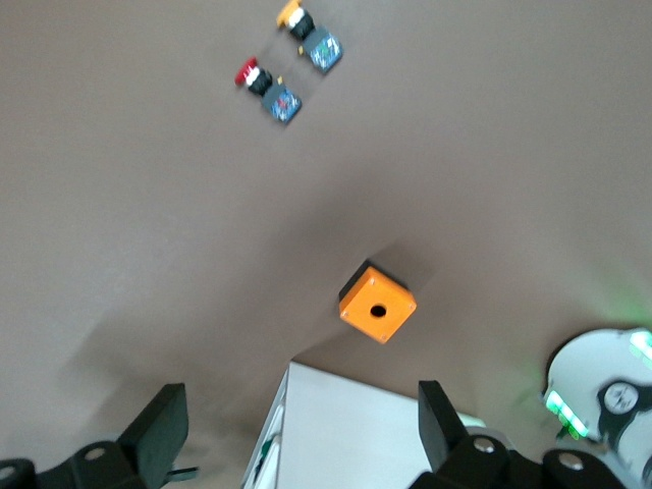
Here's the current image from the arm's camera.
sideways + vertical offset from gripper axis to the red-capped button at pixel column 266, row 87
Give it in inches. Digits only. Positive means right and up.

[-2.3, 8.3]

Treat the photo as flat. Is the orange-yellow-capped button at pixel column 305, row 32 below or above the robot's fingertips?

above

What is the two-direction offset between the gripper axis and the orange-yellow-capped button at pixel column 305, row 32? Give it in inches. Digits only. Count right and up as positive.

[-0.5, 10.5]

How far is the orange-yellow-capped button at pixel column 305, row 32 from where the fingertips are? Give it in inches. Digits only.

16.1

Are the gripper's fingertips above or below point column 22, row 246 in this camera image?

below

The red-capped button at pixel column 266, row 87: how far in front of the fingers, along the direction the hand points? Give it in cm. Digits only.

32.5

